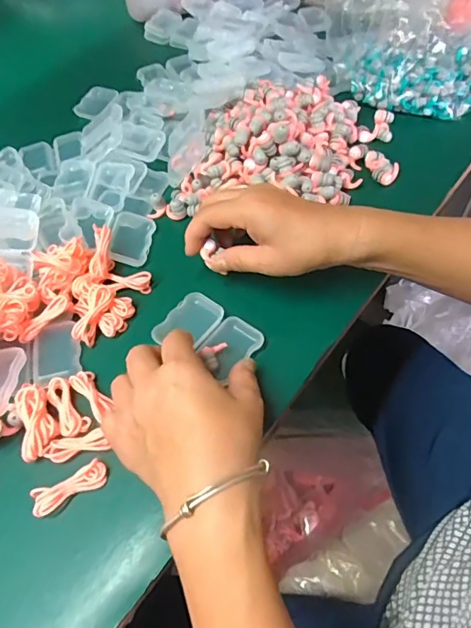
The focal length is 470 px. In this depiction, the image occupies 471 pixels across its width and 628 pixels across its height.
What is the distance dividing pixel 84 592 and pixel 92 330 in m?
0.181

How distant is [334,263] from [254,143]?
16.3 centimetres

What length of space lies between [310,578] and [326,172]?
0.403 metres

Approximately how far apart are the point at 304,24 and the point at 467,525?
643mm

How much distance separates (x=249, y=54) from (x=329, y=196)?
0.258 m

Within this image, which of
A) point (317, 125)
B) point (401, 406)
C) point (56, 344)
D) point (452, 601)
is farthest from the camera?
point (401, 406)

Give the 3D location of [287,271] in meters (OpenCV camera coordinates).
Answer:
(0.038, -0.031, 0.341)

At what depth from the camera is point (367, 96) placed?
529 millimetres

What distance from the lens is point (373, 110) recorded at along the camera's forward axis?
20.90 inches

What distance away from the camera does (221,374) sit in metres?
0.348

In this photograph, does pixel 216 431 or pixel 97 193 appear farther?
pixel 97 193

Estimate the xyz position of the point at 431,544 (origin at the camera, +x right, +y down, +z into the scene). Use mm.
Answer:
(151, 178, 359)

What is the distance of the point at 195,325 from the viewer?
37.4 centimetres

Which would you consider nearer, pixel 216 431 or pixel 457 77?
pixel 216 431

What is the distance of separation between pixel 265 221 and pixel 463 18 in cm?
47.4

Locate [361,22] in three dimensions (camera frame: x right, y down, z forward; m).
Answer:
(0.166, -0.384, 0.613)

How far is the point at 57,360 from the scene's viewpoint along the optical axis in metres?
0.365

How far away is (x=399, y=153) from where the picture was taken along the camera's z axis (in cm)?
48.7

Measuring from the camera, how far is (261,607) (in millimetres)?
216

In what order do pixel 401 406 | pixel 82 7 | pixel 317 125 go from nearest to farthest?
pixel 317 125 < pixel 401 406 < pixel 82 7

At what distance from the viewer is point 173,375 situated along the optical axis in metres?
0.268

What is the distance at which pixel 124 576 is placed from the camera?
280 millimetres

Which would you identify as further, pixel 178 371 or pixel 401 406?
pixel 401 406
